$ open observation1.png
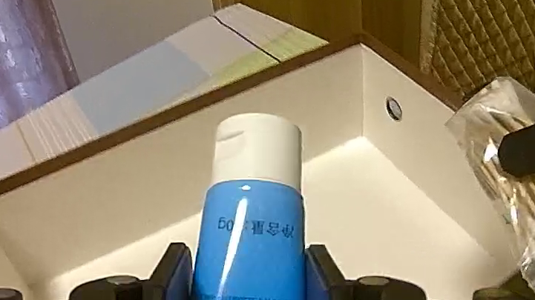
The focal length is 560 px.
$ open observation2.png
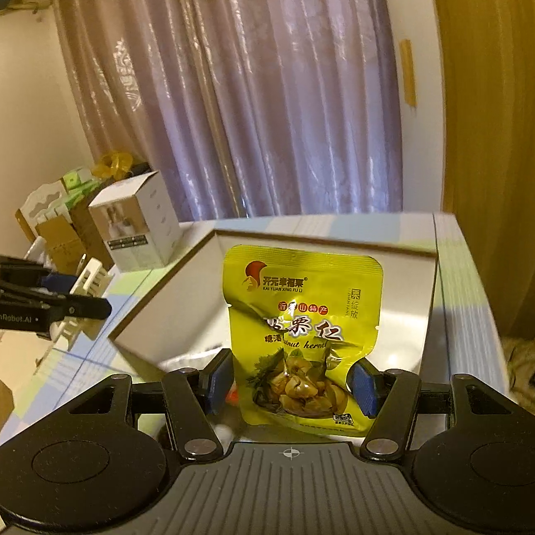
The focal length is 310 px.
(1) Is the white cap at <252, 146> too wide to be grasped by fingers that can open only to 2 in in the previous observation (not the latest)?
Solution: No
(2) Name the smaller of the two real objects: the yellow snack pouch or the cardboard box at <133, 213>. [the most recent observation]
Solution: yellow snack pouch
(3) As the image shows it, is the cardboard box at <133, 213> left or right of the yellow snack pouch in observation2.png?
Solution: left
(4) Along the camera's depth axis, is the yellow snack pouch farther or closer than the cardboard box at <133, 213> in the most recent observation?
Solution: closer
